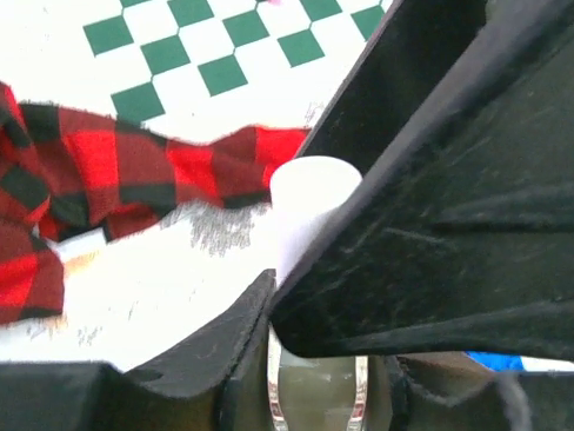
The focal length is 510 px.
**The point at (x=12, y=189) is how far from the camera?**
approx. 328 mm

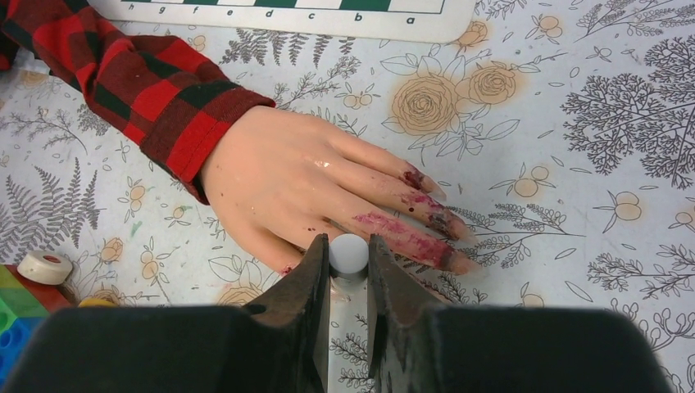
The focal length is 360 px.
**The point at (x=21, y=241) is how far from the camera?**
approx. 276 mm

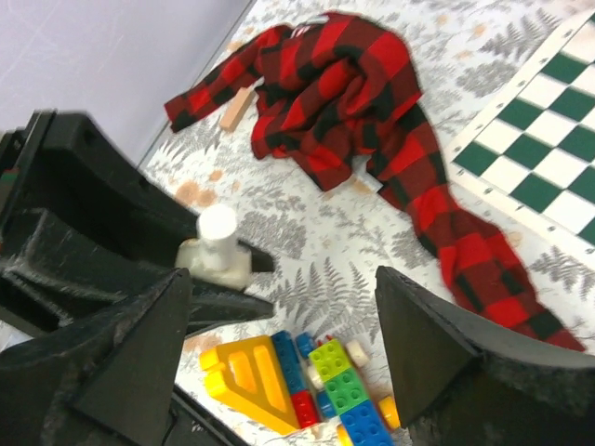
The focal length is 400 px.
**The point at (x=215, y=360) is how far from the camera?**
approx. 296 mm

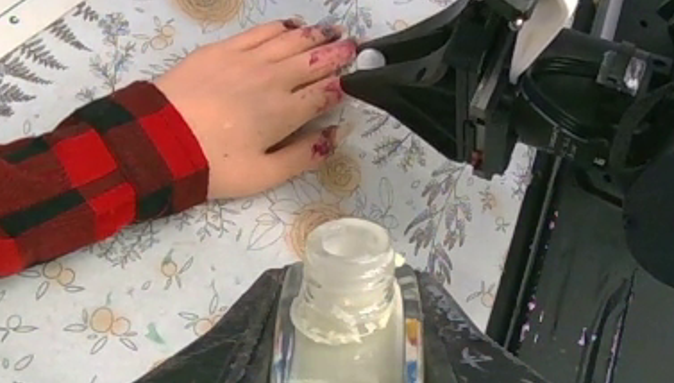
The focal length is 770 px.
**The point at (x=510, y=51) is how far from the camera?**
approx. 316 mm

